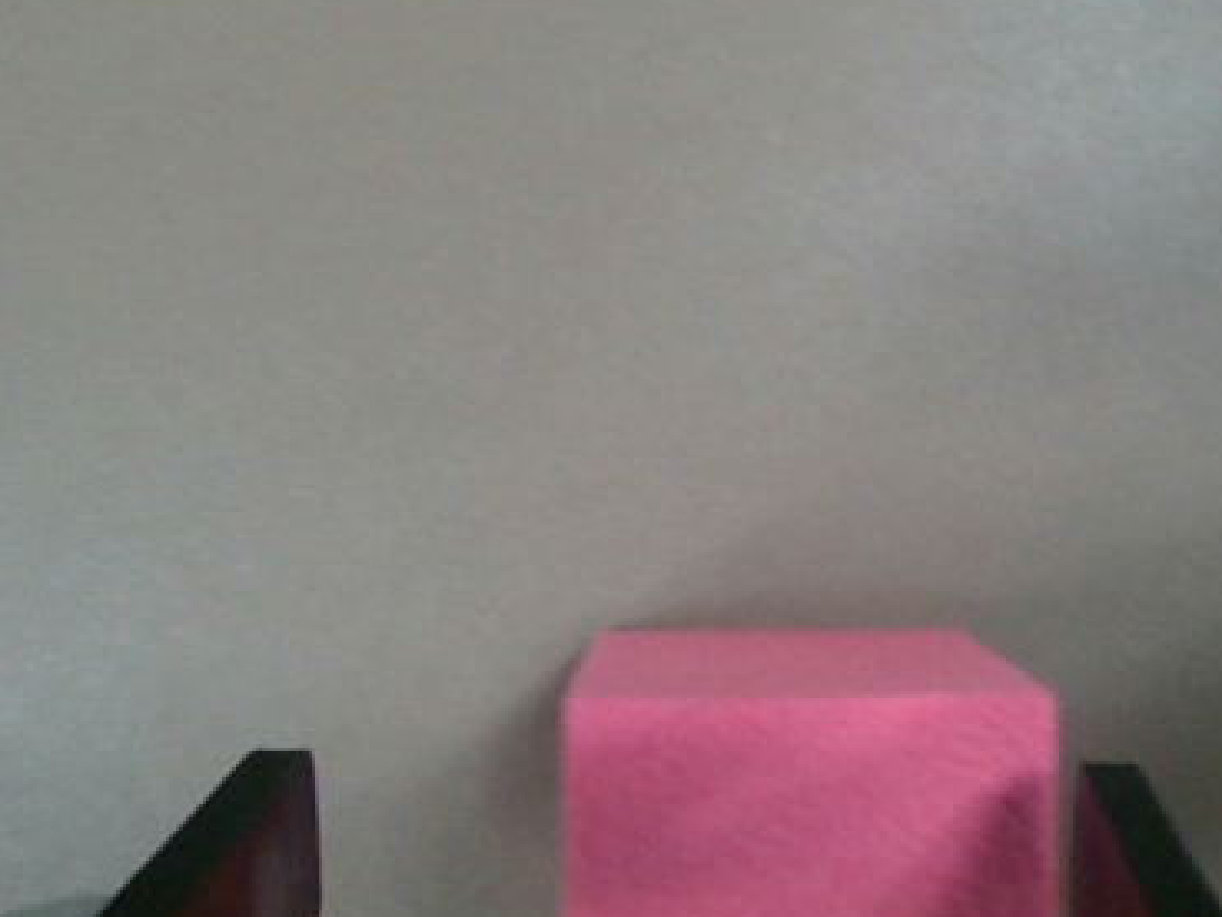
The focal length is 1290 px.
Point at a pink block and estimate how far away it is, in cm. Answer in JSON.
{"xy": [808, 872], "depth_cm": 15.4}
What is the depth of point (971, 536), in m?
0.219
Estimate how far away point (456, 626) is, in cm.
21.3
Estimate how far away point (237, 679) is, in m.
0.210
